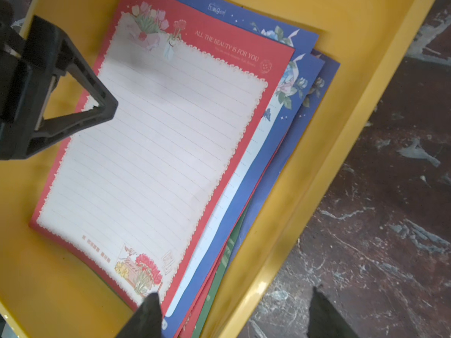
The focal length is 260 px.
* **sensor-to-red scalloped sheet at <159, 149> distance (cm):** 23
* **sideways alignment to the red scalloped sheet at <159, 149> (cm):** left 7
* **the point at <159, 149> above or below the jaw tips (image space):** above
